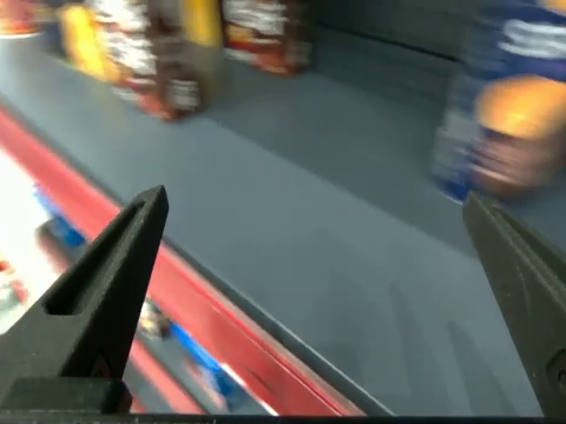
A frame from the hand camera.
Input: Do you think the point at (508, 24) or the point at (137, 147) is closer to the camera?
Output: point at (508, 24)
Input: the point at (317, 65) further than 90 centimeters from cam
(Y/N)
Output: N
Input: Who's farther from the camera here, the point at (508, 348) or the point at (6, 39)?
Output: point at (6, 39)
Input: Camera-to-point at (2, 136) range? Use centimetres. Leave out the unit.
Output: 43.7
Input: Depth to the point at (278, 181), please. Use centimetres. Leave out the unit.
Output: 33.2
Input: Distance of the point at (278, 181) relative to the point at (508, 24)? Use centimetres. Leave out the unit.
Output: 19.8
